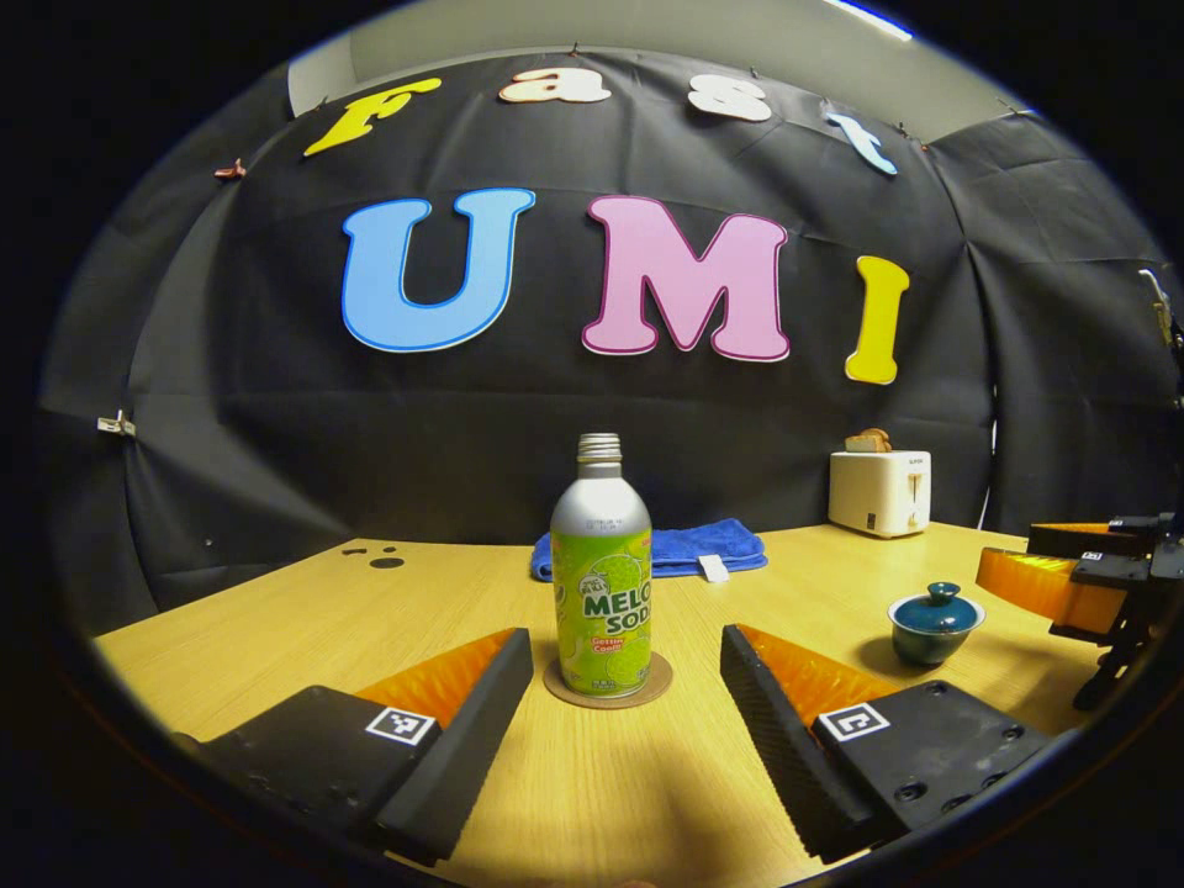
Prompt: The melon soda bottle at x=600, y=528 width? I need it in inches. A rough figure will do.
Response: 2 in

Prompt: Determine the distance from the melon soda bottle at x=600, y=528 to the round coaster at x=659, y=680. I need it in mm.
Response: 131 mm

